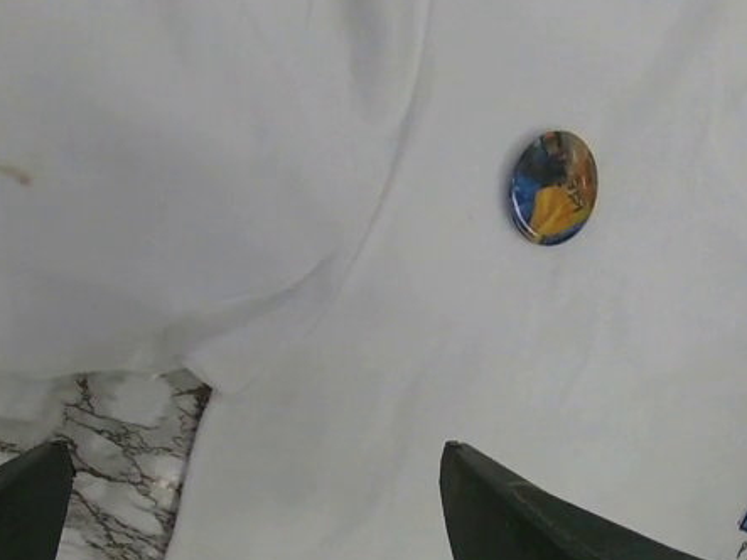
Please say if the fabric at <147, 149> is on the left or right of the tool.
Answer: left
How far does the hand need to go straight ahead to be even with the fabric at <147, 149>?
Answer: approximately 114 millimeters
